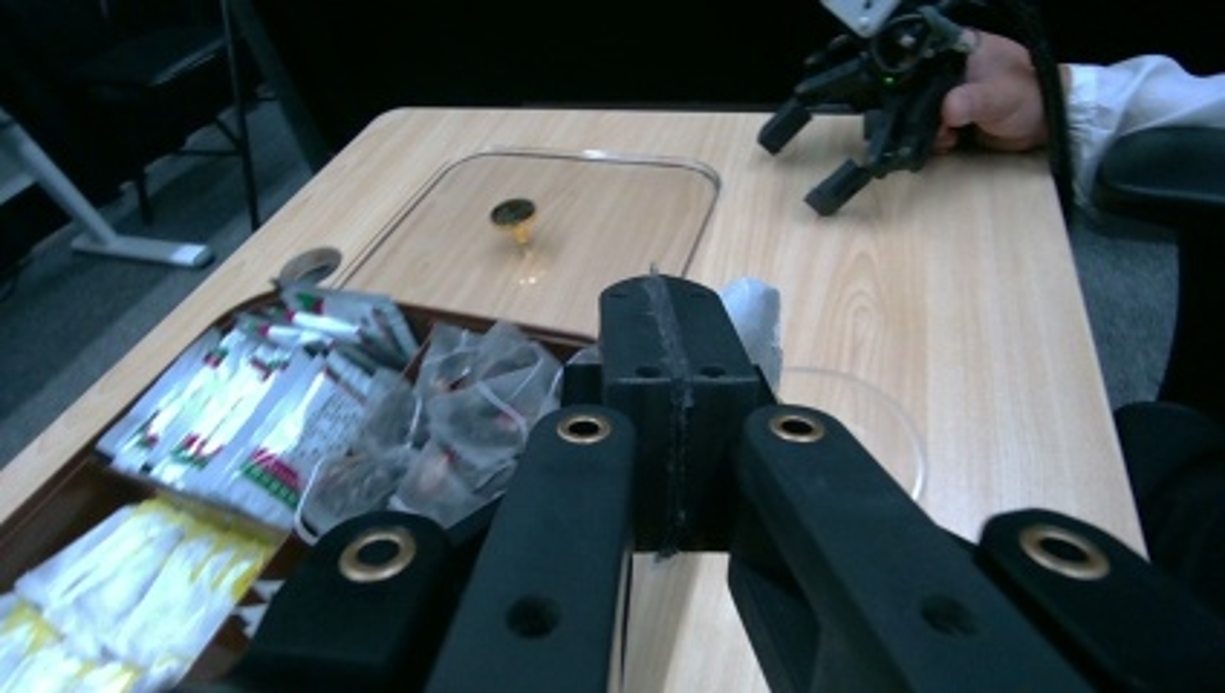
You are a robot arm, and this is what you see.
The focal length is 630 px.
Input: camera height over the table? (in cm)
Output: 27.4
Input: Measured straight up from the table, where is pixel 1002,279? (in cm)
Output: 0.0
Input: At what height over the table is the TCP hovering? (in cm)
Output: 18.7
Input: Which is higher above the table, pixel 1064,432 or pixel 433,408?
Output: pixel 433,408
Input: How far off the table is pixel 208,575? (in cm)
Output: 3.4
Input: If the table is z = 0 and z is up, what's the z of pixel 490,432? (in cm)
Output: 6.3
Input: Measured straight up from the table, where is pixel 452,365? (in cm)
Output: 6.1
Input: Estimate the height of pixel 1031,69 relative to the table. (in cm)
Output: 6.4
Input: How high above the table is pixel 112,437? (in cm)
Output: 5.9
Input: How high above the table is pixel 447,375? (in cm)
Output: 6.0
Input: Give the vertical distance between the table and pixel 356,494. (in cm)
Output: 6.4
